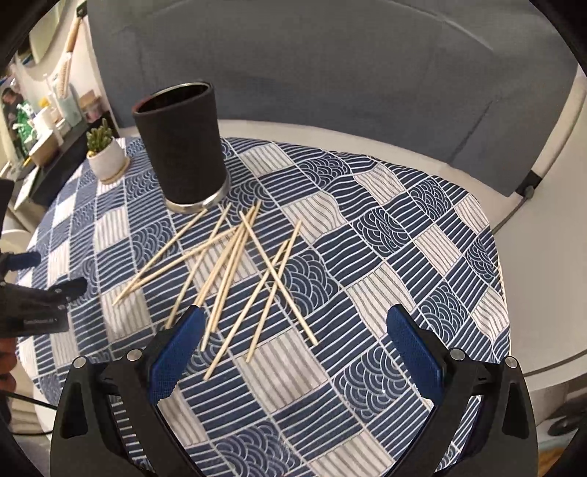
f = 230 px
Looking at this photo, is the spot at pixel (235, 304) or the spot at pixel (456, 188) farther from where the picture was taken? Use a full sentence.
Of the spot at pixel (235, 304) and the spot at pixel (456, 188), the one farther from the camera is the spot at pixel (456, 188).
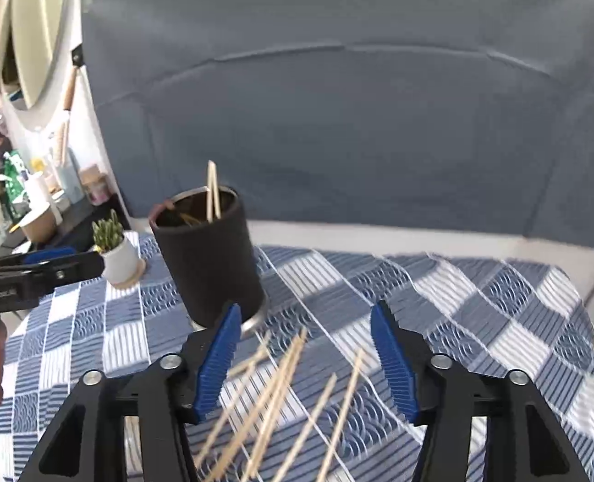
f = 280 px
Looking at this photo, is the spot at pixel (437, 255) or the spot at pixel (272, 25) farther from where the picture was taken? Use a full sentence.
Of the spot at pixel (437, 255) and the spot at pixel (272, 25), the one farther from the camera is the spot at pixel (437, 255).
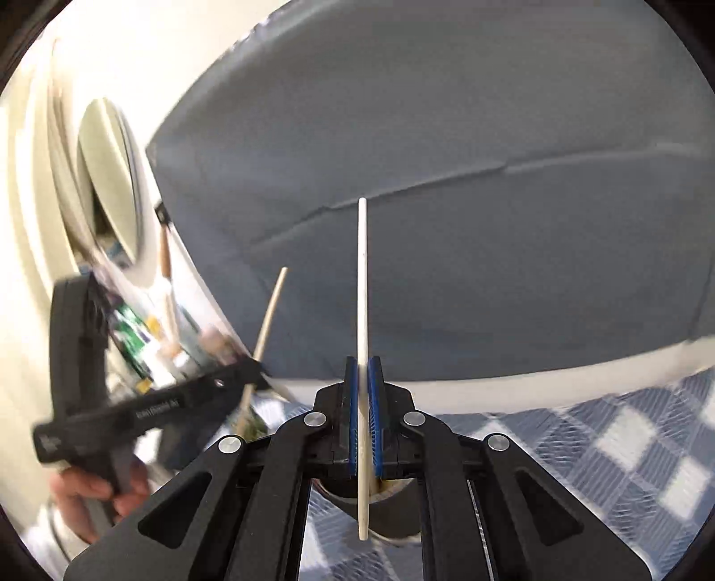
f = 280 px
Looking at this photo, is the spot at pixel (530, 300) or the spot at pixel (500, 153) farther from where the picture was taken? Use a full sentence.
Of the spot at pixel (530, 300) and the spot at pixel (500, 153), the one farther from the camera is the spot at pixel (530, 300).
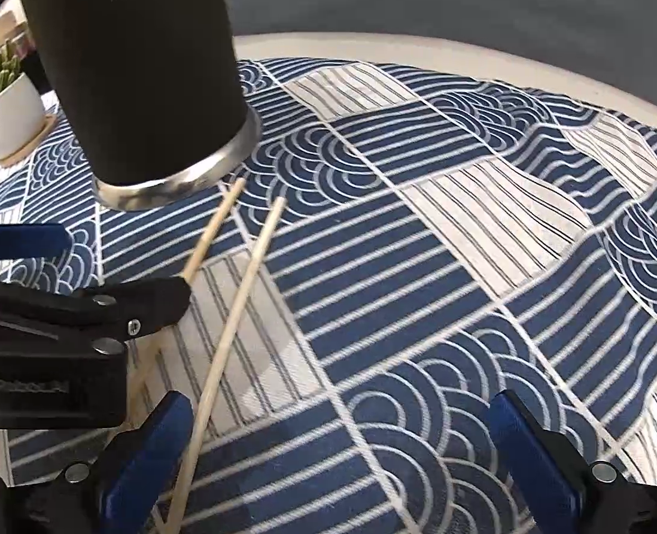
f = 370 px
Looking at this photo, is the spot at pixel (50, 387) or the spot at pixel (349, 279) farther from where the picture was taken? Use a full sentence.
Of the spot at pixel (50, 387) and the spot at pixel (349, 279), the one farther from the camera is the spot at pixel (349, 279).
